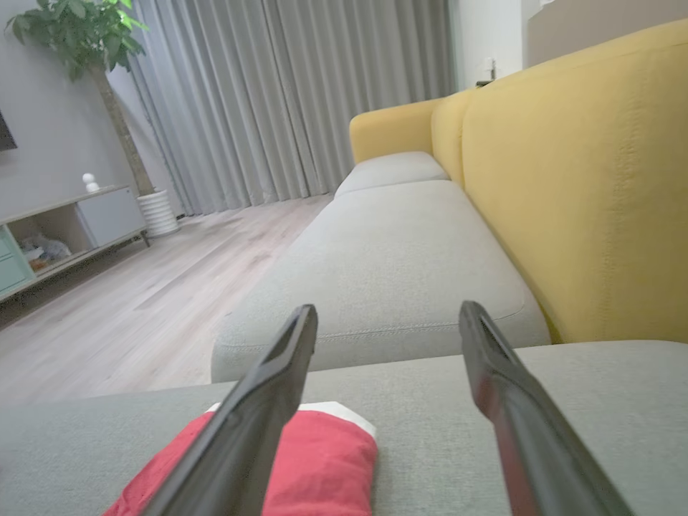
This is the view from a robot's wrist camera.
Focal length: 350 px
What's the distance from my viewpoint to the spot at pixel (472,102)? Round it.
Answer:
4 ft
The spot at pixel (221,193) — depth? Round it.
Answer:
12 ft
From where this photo was taken, how far away is the spot at pixel (241,175)? Round it.
Answer:
12 ft
what's the real distance the spot at pixel (472,102) to the spot at pixel (241,175)
Round it.
Answer:
9 ft
what's the real distance the spot at pixel (198,174) to the spot at pixel (337,126)
Round it.
Answer:
5 ft
